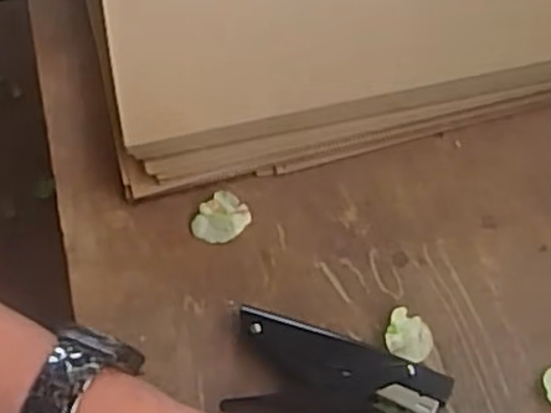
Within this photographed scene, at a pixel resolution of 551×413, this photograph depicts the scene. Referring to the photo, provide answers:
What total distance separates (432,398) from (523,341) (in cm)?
8.4

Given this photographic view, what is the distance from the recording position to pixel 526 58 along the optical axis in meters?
0.574

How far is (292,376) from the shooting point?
0.532 metres

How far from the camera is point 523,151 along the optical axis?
604mm

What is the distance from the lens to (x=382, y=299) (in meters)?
0.567

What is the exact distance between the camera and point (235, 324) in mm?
567

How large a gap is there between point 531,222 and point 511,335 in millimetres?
89

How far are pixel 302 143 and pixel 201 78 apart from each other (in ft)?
0.292

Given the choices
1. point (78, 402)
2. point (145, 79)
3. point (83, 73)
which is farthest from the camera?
point (83, 73)

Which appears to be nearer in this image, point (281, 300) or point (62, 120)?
point (281, 300)

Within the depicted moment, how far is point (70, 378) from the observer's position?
0.316 metres

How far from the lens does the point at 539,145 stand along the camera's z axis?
604 mm

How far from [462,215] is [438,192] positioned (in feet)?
0.083

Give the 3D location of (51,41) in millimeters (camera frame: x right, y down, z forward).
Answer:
(-190, -140, 684)

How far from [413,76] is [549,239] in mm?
158

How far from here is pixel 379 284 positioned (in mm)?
572

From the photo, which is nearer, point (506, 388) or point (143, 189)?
point (506, 388)

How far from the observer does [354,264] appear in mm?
580

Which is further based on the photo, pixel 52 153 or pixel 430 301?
pixel 52 153

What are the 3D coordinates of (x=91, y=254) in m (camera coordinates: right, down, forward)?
(-0.140, 0.037, 0.605)

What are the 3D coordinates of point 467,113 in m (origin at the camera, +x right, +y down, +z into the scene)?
(0.148, -0.071, 0.607)

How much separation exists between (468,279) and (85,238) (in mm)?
291

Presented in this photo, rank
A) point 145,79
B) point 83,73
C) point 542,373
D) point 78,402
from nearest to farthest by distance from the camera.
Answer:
point 78,402 → point 542,373 → point 145,79 → point 83,73
